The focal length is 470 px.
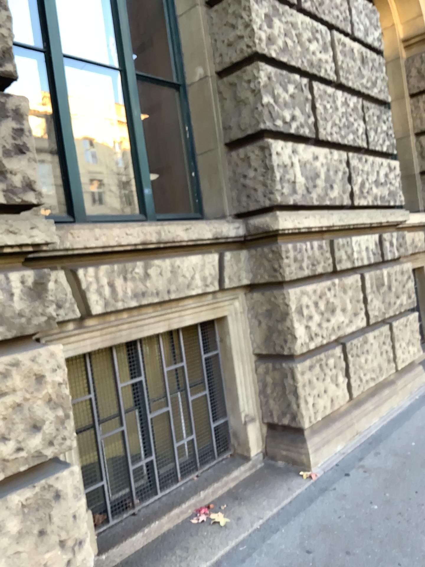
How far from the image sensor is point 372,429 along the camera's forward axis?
12.3 feet

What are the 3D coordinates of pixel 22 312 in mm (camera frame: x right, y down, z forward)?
(-733, 135, 1836)

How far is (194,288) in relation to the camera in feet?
9.92

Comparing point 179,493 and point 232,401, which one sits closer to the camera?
point 179,493

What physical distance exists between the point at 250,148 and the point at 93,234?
142 centimetres

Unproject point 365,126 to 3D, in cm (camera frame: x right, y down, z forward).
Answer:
(141, -139, 436)

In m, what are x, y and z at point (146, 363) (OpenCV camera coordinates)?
(-0.40, 0.52, 2.89)

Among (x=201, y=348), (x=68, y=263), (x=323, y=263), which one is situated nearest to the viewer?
(x=68, y=263)

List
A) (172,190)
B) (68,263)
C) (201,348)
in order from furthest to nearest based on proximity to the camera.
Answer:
(172,190) > (201,348) > (68,263)

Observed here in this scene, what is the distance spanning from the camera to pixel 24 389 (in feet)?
5.98

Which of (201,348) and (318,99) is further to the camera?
(318,99)

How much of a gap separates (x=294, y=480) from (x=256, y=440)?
36 cm

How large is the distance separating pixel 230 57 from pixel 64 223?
188 centimetres

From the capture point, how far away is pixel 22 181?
1.88 metres

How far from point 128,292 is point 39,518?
118 centimetres

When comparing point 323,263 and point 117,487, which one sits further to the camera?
point 323,263

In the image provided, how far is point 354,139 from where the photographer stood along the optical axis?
4121 mm

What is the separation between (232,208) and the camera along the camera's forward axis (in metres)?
3.35

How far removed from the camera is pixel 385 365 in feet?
14.0

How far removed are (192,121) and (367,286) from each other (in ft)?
6.49

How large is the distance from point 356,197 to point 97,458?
9.34 ft

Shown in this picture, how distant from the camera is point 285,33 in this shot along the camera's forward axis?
3447mm

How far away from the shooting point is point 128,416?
2.78 metres
